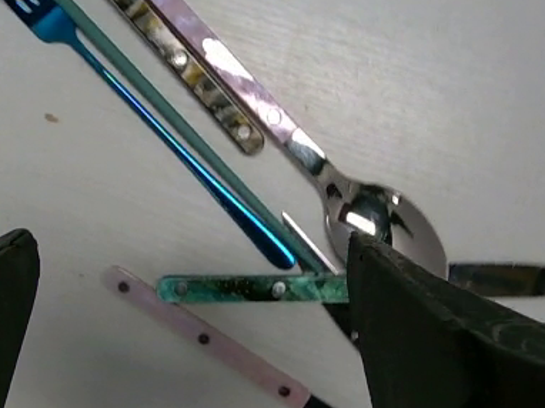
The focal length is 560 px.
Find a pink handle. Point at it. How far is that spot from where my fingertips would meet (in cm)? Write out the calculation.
Where the fingertips would meet: pixel (190, 244), depth ≈ 14.9 cm
Pink handle: pixel (280, 385), depth ≈ 27.1 cm
Forward = object depth − fingertip depth = 27.1 − 14.9 = 12.2 cm
Right of the fingertips ≈ 3.9 cm
Down from the fingertips ≈ 8.3 cm
Straight-line distance = √(forward² + right² + down²) = √(12.2² + 3.9² + 8.3²) = 15.3 cm
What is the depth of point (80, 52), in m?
0.273
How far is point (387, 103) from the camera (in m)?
0.271
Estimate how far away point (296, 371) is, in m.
0.274
